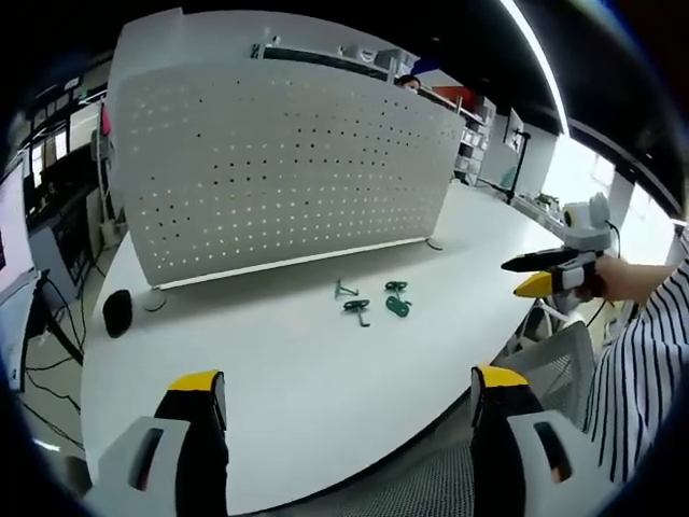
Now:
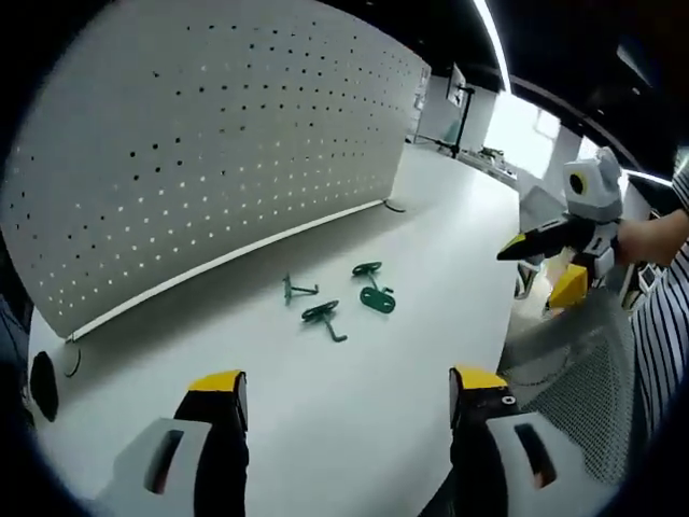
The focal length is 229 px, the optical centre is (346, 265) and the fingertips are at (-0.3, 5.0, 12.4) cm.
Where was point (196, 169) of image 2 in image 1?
[276, 184]
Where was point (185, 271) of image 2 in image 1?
[260, 263]
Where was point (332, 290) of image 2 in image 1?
[367, 295]
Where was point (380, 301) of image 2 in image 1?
[399, 307]
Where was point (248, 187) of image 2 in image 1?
[312, 203]
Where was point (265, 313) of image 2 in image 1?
[318, 300]
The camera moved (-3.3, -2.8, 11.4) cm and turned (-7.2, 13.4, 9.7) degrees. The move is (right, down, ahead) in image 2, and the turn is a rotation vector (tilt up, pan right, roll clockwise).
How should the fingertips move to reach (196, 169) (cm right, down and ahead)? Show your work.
Same point in image 1: (276, 184)
Lens distortion: too large to triangulate
Depth ≈ 19.5 cm
Right of the camera ≈ -16.5 cm
Down from the camera ≈ -10.5 cm
From the fingertips = (right, down, depth) - fingertips = (-16.5, -10.5, 19.5) - (-0.3, 5.0, 12.4) = (-16.2, -15.5, 7.1) cm
Between the fingers? no
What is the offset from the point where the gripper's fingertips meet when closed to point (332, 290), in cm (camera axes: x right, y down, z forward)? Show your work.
Same point in image 1: (367, 295)
Lens distortion: small
Corrected for the turn = (367, 295) rotated by (7.2, -13.4, -9.7) degrees = (316, 267)
Parallax in y = 267 - 290 = -23 px
Pixels from centre = 267 - 265 = 2 px
Depth = (focal length * move down - pixels from centre * move ahead) / parallax = (229 * (-2.8) - 2 * 11.4) / (-23) = (-641.2 - 22.8) / (-23) = -664 / (-23) = 28.9 cm
Right of the camera = (x - centre x) * depth / focal length = (332 - 346) * 28.9 / 229 = -1.8 cm
Down from the camera = (y - centre y) * depth / focal length = (290 - 265) * 28.9 / 229 = 3.2 cm
From the fingertips = (right, down, depth) - fingertips = (-1.8, 3.2, 28.9) - (-0.3, 5.0, 12.4) = (-1.5, -1.8, 16.5) cm
Between the fingers? no
